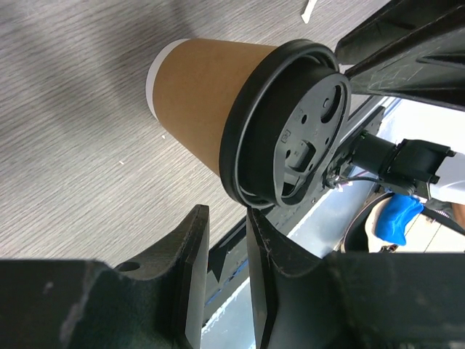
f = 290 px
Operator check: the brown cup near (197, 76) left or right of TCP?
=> Left.
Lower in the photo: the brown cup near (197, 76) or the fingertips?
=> The fingertips.
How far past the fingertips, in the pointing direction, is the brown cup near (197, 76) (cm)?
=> 4.5 cm.
